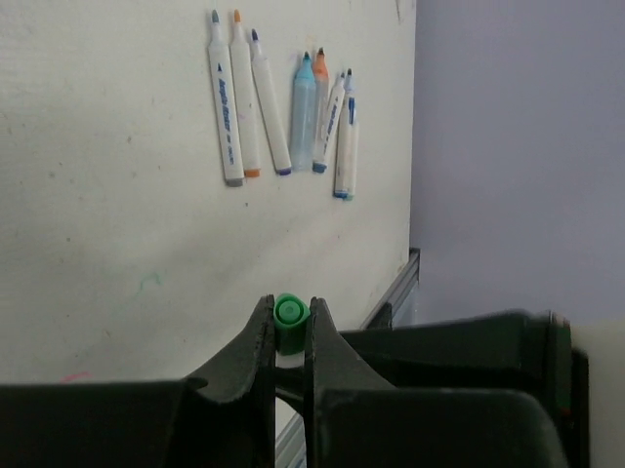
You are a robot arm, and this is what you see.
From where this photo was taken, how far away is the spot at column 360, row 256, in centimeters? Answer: 52.7 centimeters.
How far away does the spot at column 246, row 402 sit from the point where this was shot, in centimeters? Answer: 6.4 centimeters.
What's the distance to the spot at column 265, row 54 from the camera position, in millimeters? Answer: 291 millimeters.
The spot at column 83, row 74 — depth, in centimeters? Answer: 17.6 centimeters.
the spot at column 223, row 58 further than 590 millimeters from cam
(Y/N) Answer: N.
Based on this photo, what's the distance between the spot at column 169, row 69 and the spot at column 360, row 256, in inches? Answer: 14.3 inches.
